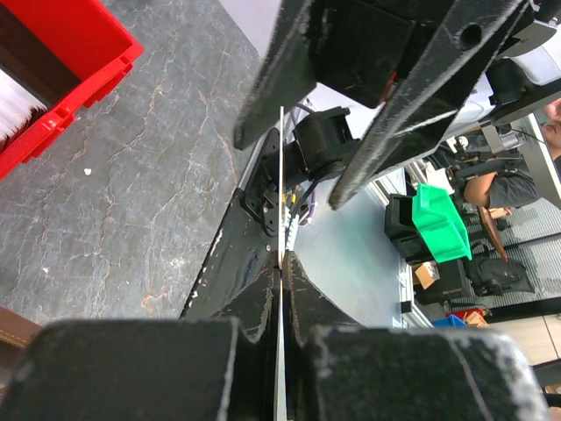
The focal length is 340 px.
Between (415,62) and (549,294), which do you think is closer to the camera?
(415,62)

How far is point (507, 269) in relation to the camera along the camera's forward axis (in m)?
3.359

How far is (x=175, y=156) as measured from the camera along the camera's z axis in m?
0.413

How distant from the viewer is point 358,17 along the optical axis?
0.166 metres

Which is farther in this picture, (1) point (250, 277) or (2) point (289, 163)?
(2) point (289, 163)

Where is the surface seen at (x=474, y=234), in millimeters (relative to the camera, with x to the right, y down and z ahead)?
(1970, 241, 3559)

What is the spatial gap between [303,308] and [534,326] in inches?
162.88

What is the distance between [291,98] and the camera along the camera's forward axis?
173 mm

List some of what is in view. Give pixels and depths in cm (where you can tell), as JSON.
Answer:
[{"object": "card", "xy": [280, 210]}, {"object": "red bin", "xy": [86, 44], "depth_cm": 31.7}]

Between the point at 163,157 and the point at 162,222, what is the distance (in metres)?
0.081

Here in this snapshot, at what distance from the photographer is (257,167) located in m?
0.523

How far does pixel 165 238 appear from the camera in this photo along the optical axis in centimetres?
36.2

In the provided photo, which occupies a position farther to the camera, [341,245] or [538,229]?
[538,229]

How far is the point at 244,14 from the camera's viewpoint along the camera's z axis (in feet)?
2.152

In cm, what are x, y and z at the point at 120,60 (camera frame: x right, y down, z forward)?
(-14.2, -12.9, 29.3)

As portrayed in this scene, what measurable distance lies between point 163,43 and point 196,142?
14.8 cm

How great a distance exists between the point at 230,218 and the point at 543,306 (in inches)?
153.19

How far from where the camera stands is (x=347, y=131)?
18.11 inches
